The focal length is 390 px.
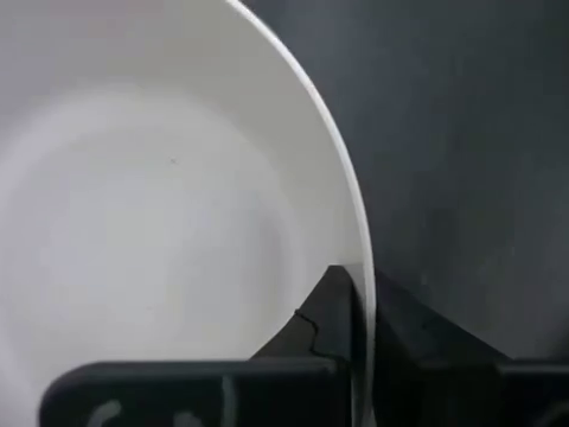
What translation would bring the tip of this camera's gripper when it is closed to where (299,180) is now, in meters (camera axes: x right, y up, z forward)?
(-0.015, 0.030, 0.014)

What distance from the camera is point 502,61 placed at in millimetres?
159

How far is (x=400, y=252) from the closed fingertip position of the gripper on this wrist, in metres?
0.055

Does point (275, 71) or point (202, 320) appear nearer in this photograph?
point (275, 71)

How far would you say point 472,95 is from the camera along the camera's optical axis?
6.23 inches

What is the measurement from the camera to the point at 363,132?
158mm

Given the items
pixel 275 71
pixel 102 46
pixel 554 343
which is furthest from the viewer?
pixel 554 343

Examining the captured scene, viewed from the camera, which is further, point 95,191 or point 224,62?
point 95,191

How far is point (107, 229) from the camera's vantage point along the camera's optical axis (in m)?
0.146

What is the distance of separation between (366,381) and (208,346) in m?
0.073

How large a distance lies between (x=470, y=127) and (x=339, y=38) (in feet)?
0.220

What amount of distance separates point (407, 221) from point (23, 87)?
147mm

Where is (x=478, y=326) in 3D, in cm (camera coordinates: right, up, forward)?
(8.1, -4.7, 15.2)

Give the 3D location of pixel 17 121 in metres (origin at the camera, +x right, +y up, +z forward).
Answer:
(-0.092, 0.032, 0.140)

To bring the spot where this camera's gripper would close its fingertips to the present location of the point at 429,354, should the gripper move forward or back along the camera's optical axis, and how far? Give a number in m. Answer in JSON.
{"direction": "back", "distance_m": 0.051}

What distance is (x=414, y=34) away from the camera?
0.526 feet

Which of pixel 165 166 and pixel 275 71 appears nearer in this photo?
pixel 275 71

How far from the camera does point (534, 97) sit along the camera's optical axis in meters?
0.158

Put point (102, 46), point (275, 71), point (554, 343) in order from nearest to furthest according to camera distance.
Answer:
point (275, 71) < point (102, 46) < point (554, 343)

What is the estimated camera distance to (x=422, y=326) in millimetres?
67

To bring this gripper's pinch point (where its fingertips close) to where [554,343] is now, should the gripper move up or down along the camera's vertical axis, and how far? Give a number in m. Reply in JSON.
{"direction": "down", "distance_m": 0.035}

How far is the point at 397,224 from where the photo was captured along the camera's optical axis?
6.12 inches

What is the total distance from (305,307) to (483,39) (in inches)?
5.91

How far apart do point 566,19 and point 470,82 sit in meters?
0.055

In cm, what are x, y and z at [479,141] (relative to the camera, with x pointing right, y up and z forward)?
(8.3, 3.1, 15.7)

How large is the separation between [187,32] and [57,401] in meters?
0.104

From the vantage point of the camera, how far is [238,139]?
0.132 metres
